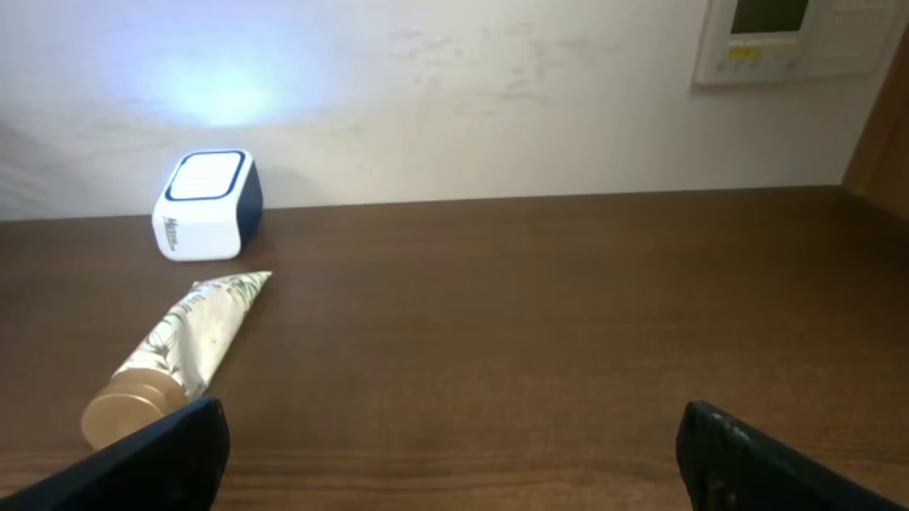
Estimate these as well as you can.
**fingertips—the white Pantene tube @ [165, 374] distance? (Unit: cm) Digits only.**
27.9

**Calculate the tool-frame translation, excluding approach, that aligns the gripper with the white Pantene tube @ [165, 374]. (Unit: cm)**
18.7 to the left, then 12.4 down

